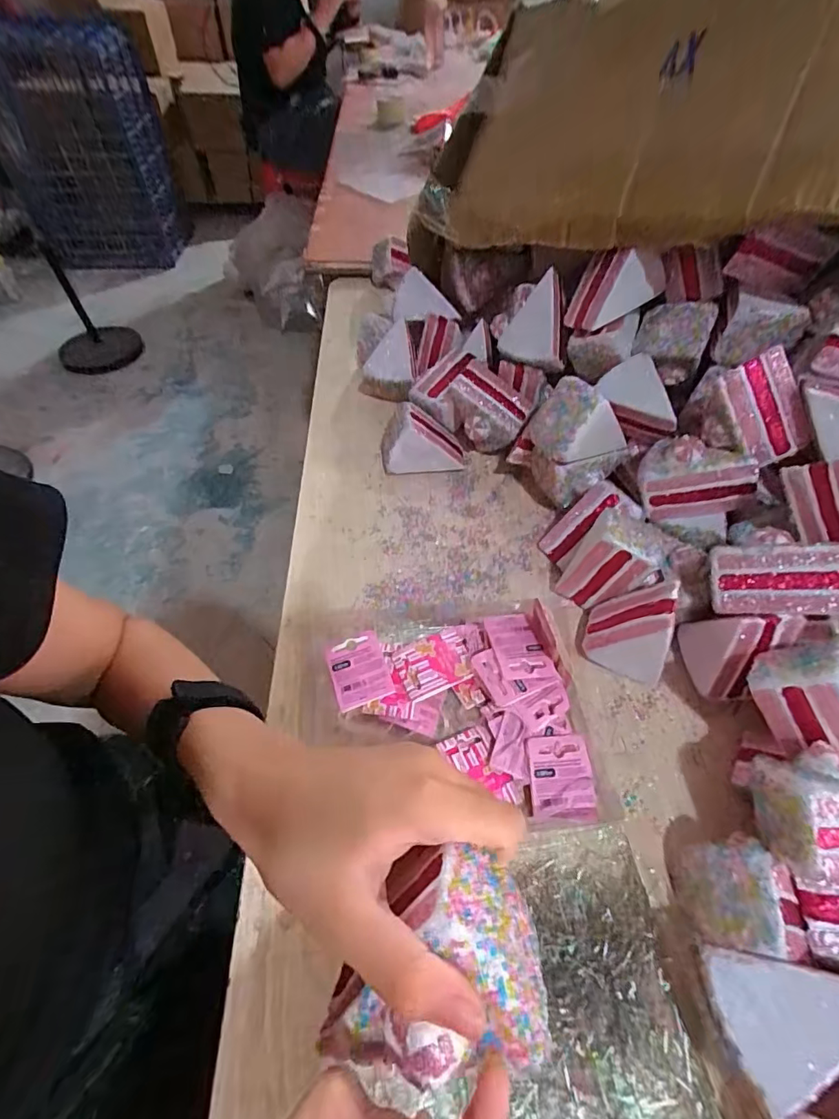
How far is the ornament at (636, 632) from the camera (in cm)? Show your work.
Endpoints: (652, 585), (652, 686)
Physical size: about 7.9 cm
Size in the image = 686 - 585 = 101 px
Focal length: about 490 px
Distance from the camera = focal length * physical size / size in the image = 490 * 7.9 / 101 = 38.3 cm
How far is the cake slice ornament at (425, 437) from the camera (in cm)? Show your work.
Endpoints: (381, 453), (463, 453)
Physical size: about 8.9 cm
Size in the image = 463 - 381 = 82 px
Distance from the camera = focal length * physical size / size in the image = 490 * 8.9 / 82 = 53.2 cm
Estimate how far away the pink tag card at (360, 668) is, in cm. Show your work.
Endpoints: (349, 638), (368, 706)
Physical size: about 5.6 cm
Size in the image = sqrt((368 - 349)^2 + (706 - 638)^2) = 71 px
Distance from the camera = focal length * physical size / size in the image = 490 * 5.6 / 71 = 38.6 cm
